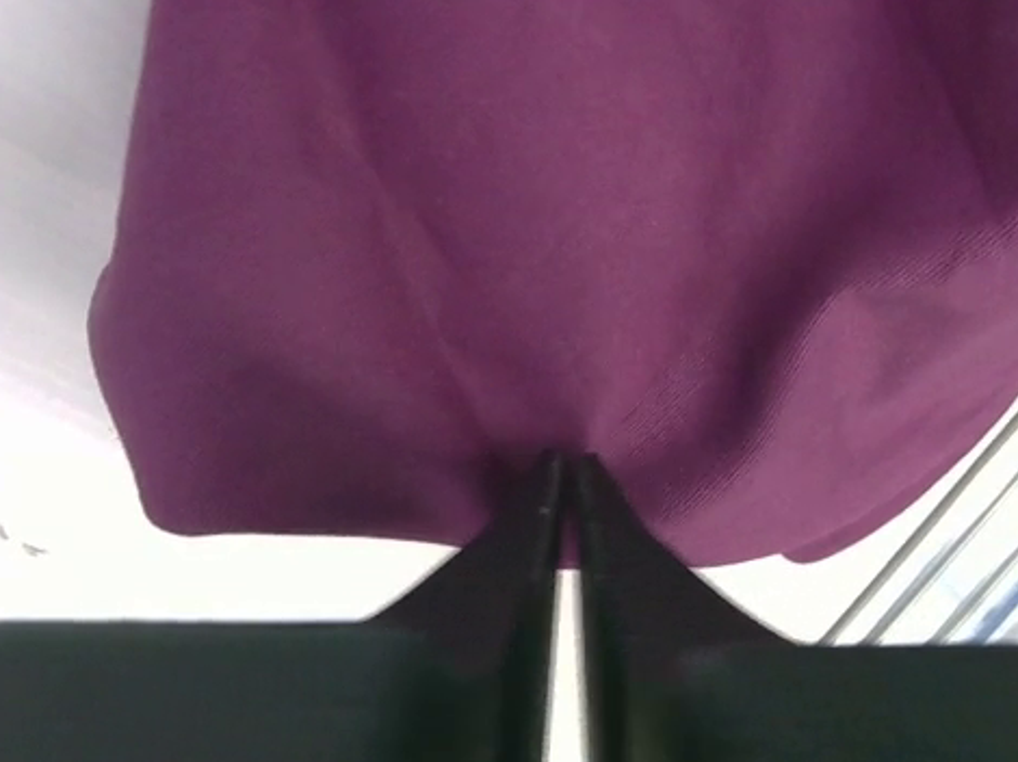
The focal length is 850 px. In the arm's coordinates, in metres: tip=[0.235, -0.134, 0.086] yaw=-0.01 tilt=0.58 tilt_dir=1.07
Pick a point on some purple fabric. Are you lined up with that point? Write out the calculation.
Purple fabric: pixel (711, 159)
Spot straight below the gripper: (481, 335)
Offset right in the image ≈ 0.029 m
Offset up in the image ≈ 0.052 m
Image right, in the arm's axes = (cos(yaw), sin(yaw)) = (cos(-0.01), sin(-0.01)) = (1.000, -0.010)
Image up, in the arm's axes = (-sin(yaw), cos(yaw)) = (0.010, 1.000)
Move = offset right × image right + offset up × image up = 0.029 × (1.000, -0.010) + 0.052 × (0.010, 1.000) = (0.030, 0.052) m
New position = tip + move = (0.235, -0.134) + (0.030, 0.052) = (0.265, -0.082) m
Length of the move = √(0.030² + 0.052²) = 0.060 m
Lined up (within 0.02 m)? 0.060 ≥ 0.02, so no
